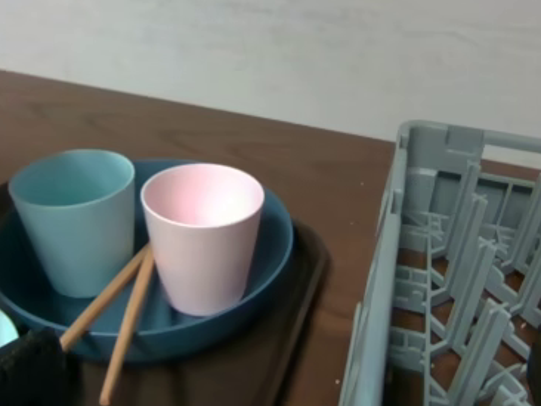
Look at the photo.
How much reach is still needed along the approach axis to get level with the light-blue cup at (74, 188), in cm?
23.1 centimeters.
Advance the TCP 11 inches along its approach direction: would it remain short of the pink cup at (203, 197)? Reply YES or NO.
NO.
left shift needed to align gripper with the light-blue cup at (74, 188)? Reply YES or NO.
YES.
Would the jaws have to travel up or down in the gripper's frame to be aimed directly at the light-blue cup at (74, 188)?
Down.
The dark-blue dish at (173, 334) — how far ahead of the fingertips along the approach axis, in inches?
5.4 inches.
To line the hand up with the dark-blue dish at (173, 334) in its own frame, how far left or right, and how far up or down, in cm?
Left: 6.3 centimeters, down: 11.1 centimeters.
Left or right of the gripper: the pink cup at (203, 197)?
Left.
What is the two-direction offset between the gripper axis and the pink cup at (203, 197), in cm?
Left: 5.7 centimeters, down: 6.7 centimeters.
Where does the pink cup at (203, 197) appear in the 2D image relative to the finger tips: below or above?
Above.
